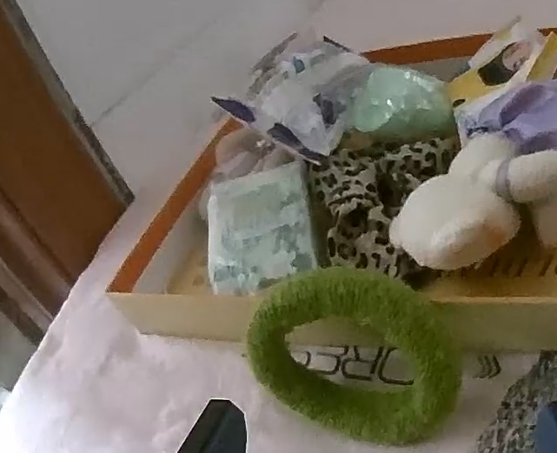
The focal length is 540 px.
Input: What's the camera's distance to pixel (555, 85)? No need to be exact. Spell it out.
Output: Twenty-one centimetres.
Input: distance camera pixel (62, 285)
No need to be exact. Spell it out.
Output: Forty centimetres.
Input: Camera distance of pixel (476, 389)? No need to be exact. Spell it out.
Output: Eighteen centimetres.
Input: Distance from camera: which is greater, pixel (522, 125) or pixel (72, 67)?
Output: Pixel (72, 67).
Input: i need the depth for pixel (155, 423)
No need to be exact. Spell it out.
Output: Twenty-four centimetres.
